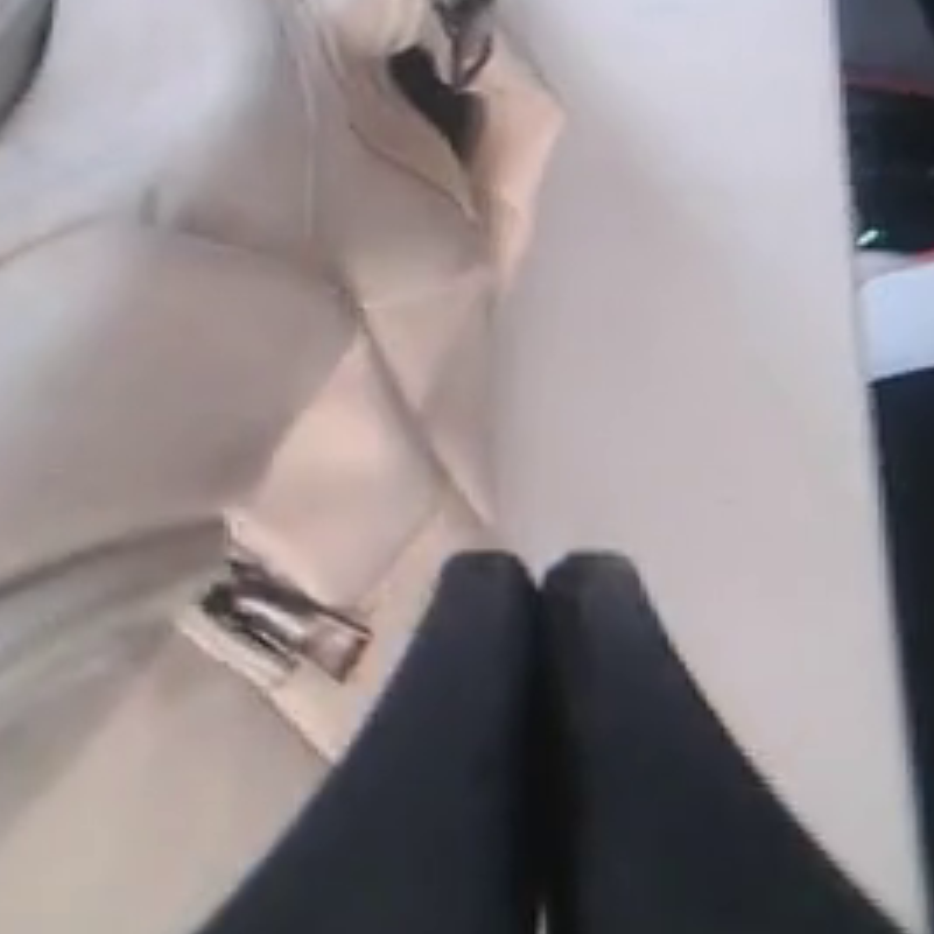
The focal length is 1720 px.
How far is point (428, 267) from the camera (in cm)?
29.2
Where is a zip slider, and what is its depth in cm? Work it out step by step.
Location: (250, 603)
Endpoints: (214, 585), (359, 663)
Apparent size = sqrt((359 - 214)^2 + (663 - 585)^2) = 165 px
Real size: about 3.1 cm
Depth = focal length * real size / apparent size = 1720 * 3.1 / 165 = 32.3 cm
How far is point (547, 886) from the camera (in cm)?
9.8
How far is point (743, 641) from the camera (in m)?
0.358
